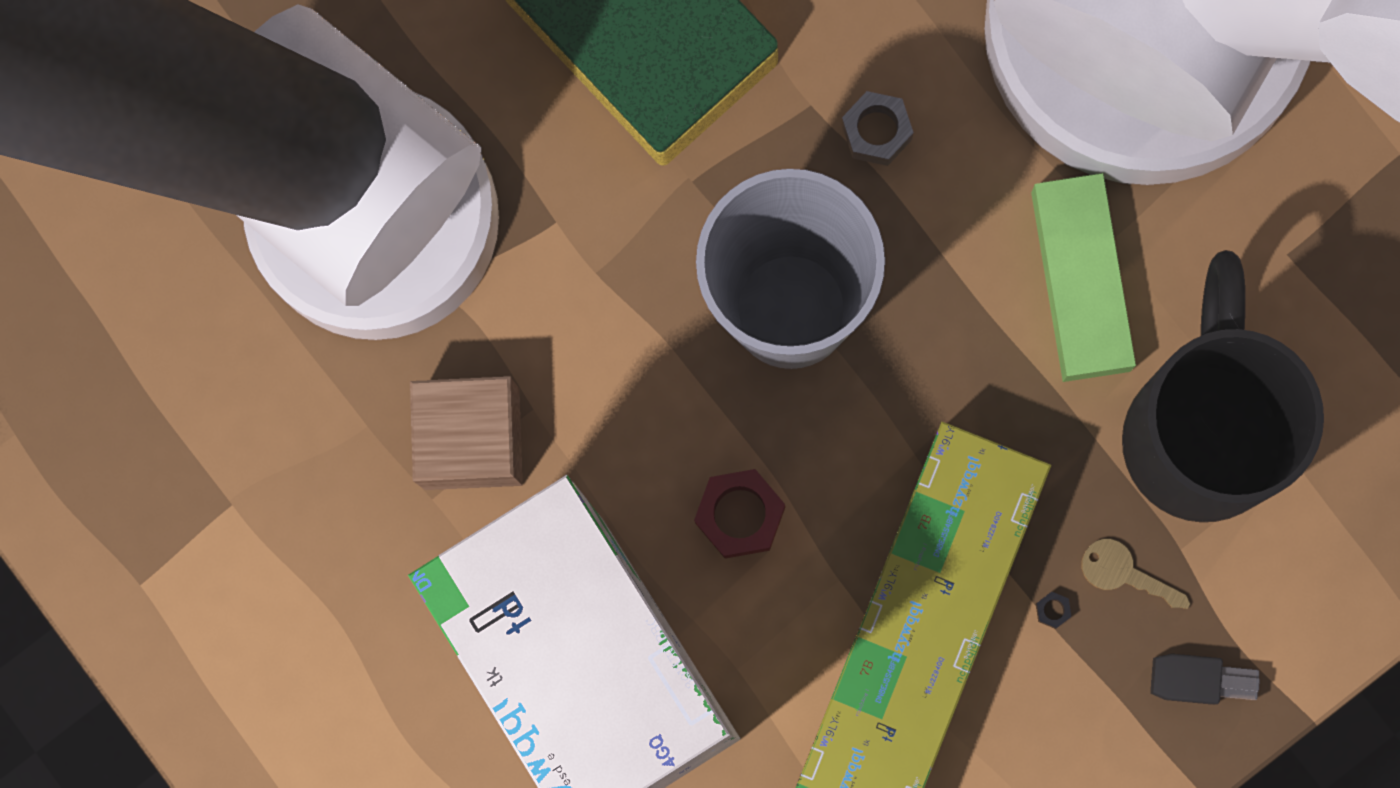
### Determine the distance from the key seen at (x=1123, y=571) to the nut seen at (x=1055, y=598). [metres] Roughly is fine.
Looks like 0.03 m.

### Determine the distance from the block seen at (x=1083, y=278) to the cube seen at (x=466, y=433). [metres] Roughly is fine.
Looks like 0.25 m.

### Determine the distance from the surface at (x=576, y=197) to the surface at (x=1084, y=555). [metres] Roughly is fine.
Looks like 0.25 m.

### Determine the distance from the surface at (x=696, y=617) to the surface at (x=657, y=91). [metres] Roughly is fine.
Looks like 0.21 m.

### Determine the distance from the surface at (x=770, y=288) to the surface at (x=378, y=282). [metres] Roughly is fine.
Looks like 0.18 m.

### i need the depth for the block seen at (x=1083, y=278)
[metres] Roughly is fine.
I'd estimate 1.14 m.

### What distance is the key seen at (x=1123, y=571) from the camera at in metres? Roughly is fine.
I'd say 1.14 m.

